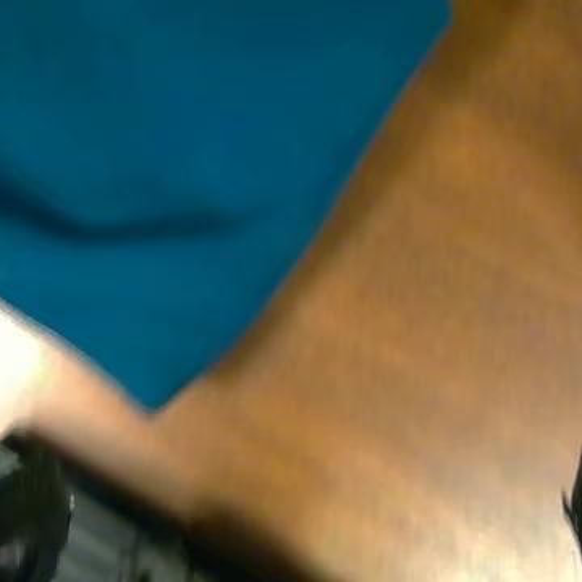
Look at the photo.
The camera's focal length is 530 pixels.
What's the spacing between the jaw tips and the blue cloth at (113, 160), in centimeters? 18 cm
